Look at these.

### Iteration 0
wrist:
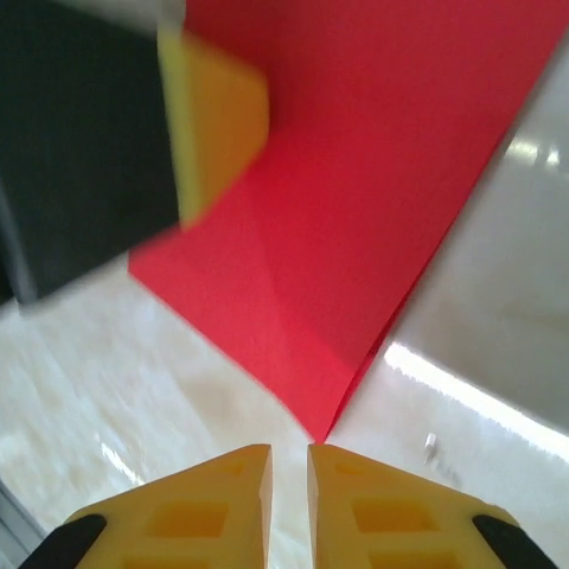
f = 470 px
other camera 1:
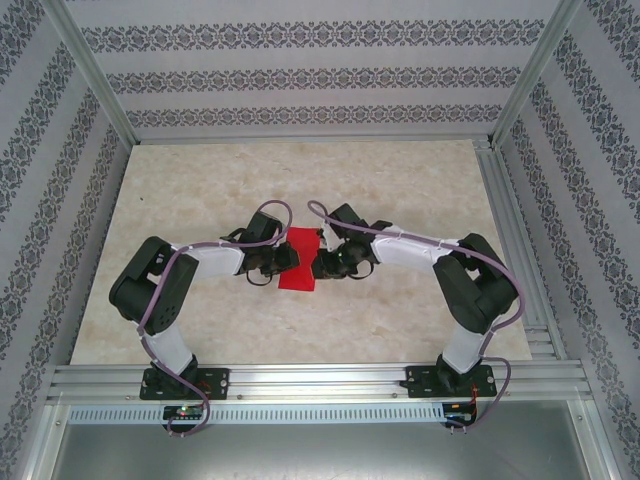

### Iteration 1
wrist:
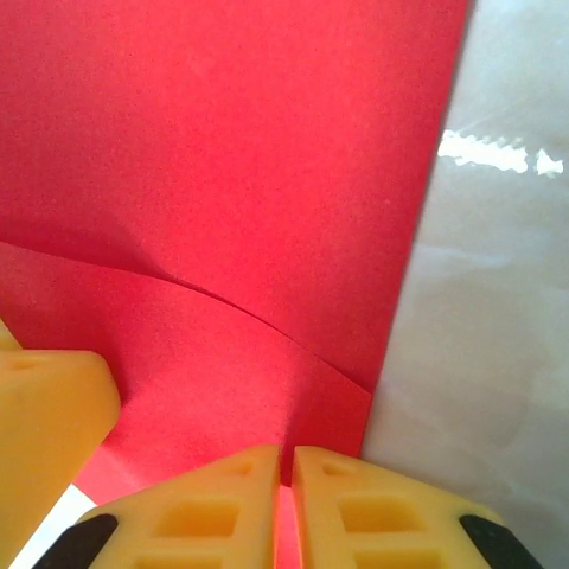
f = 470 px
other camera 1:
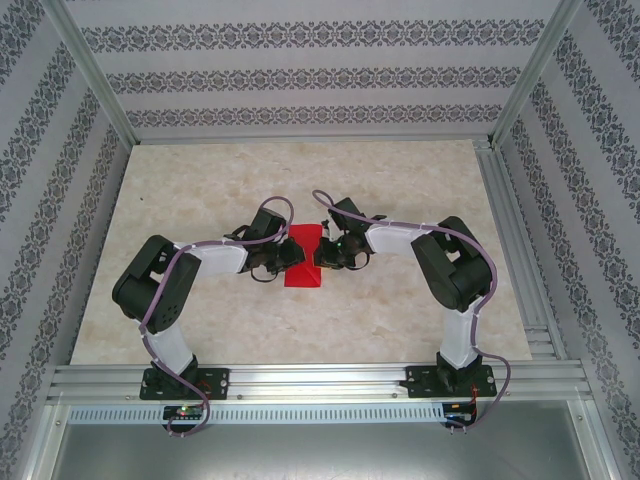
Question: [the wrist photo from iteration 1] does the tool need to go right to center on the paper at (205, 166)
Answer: no

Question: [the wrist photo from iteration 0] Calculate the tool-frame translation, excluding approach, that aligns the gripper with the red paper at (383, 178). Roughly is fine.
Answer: right: 2cm and up: 5cm

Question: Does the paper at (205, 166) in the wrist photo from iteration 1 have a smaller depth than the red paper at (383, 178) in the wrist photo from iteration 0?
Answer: yes

